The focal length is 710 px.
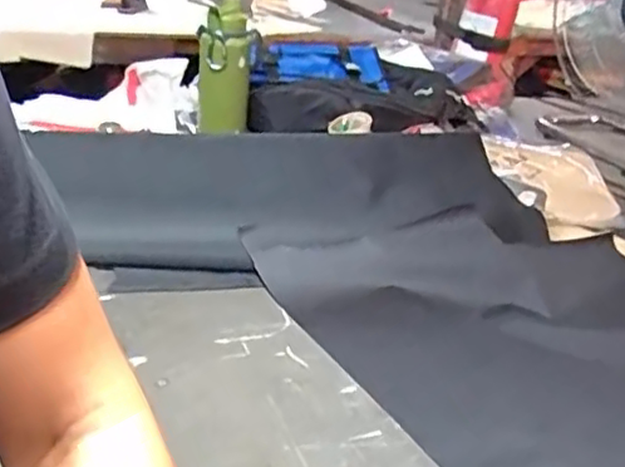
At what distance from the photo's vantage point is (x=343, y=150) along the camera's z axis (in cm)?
134.6

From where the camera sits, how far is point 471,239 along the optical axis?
1078mm

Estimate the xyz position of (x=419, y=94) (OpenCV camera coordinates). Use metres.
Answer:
(0.245, -0.316, 1.623)

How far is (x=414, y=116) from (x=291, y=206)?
49.1cm

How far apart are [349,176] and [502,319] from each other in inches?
17.77

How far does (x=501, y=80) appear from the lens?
6.284ft

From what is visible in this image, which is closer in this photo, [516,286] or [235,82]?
[516,286]

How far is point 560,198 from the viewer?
138.6 cm

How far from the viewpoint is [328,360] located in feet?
2.694

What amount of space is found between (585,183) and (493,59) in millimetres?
661

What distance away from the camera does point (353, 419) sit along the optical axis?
72.5 centimetres

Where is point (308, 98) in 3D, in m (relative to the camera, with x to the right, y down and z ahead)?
(-0.009, -0.281, 1.476)

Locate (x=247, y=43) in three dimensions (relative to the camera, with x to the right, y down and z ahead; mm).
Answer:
(-120, -354, 1322)

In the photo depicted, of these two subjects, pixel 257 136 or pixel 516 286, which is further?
pixel 257 136

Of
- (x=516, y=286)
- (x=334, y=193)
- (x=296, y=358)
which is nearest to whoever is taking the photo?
(x=296, y=358)

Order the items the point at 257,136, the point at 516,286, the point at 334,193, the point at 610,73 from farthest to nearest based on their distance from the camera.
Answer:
the point at 610,73, the point at 257,136, the point at 334,193, the point at 516,286

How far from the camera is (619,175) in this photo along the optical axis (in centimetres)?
153.9

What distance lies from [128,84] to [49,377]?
194.1cm

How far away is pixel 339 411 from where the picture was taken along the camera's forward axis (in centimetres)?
73.4

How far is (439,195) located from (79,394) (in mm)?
945

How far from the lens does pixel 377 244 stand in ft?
3.632

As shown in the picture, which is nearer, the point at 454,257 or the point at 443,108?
the point at 454,257

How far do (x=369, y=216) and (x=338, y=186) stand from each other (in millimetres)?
116
